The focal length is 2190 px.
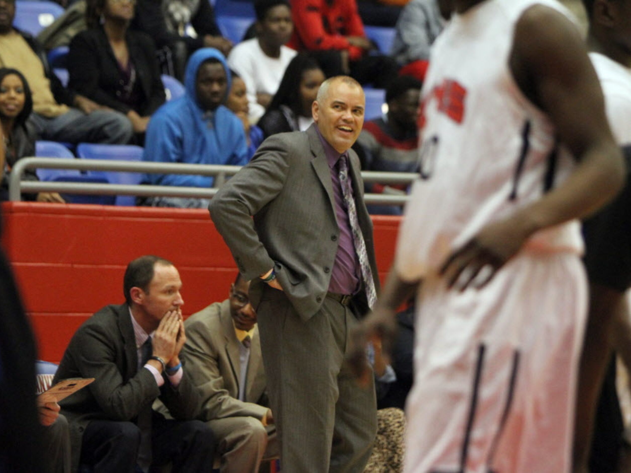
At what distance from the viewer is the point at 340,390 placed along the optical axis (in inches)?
470

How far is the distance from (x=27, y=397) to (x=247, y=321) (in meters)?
9.00

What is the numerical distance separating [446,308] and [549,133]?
0.49 meters

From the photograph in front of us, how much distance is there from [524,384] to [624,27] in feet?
4.88

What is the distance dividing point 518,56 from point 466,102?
199 mm

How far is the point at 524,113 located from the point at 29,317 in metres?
1.26

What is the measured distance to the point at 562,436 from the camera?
17.4 ft

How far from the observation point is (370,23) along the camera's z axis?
26.3 m

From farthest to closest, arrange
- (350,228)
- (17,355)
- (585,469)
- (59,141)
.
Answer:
(59,141)
(350,228)
(585,469)
(17,355)

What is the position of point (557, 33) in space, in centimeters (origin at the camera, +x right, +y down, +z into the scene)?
(56, -47, 509)

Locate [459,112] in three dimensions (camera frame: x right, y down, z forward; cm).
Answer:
(35, -30, 535)

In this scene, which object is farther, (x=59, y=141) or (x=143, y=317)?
(x=59, y=141)

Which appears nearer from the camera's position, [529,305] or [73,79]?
[529,305]

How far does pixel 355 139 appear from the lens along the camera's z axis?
12429 millimetres

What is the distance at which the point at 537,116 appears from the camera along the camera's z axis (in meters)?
5.23

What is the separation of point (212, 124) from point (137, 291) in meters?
3.64

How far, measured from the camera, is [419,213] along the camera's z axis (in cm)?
543

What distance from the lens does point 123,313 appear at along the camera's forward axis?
1282 centimetres

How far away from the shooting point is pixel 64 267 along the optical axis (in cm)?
1468

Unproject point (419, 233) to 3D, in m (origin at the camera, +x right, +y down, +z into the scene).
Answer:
(0.26, -0.01, 5.44)

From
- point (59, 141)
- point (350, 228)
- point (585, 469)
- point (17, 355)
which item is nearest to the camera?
point (17, 355)

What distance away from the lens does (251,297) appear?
11.8 m

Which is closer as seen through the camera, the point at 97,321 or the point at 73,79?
the point at 97,321
